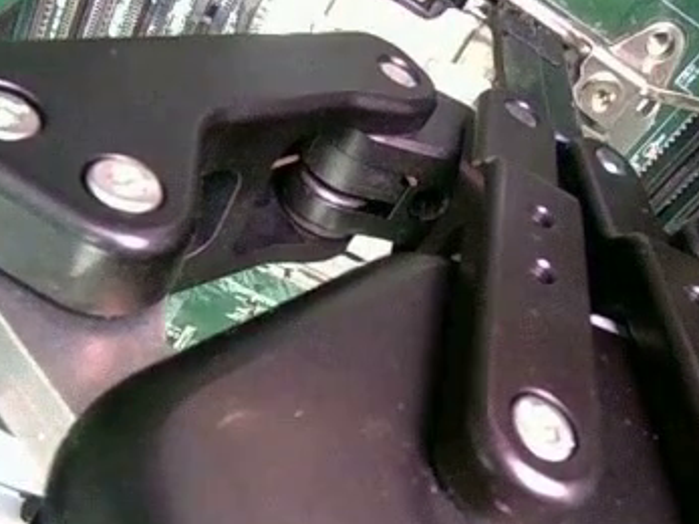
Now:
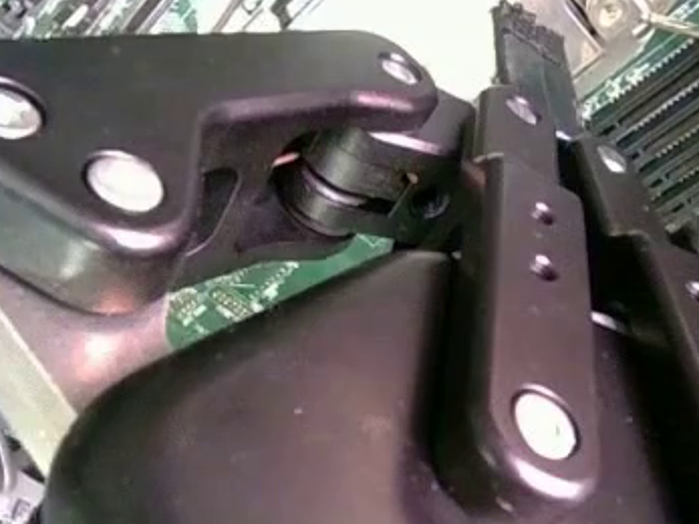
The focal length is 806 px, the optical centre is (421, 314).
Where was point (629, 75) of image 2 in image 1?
[646, 151]
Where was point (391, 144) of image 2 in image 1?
moved
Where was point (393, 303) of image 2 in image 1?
on the gripper
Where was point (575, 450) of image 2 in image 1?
on the gripper
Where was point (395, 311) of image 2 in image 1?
on the gripper
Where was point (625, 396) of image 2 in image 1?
on the gripper
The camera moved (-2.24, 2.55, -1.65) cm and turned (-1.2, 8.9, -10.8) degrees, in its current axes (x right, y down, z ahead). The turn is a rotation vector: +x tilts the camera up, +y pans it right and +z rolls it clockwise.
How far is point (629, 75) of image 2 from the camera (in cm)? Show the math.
Same point in image 1: (646, 151)
Lens distortion: small
With the camera's turn undone = (646, 151) rotated by (1.2, -8.9, 10.8) degrees = (544, 171)
Disparity in y = 171 − 75 = 96 px
Pixels from centre = 171 − 314 = -143 px
Depth = (focal length × move down − pixels from centre × move ahead) / disparity = (806 × 2.55 − (-143) × (-1.65)) / 96 = (2055.3 − 235.95) / 96 = 1819.35 / 96 = 19.0 cm
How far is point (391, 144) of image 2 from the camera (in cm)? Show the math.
Same point in image 1: it moved, so can't triangulate
Estimated depth ≈ 10.3 cm
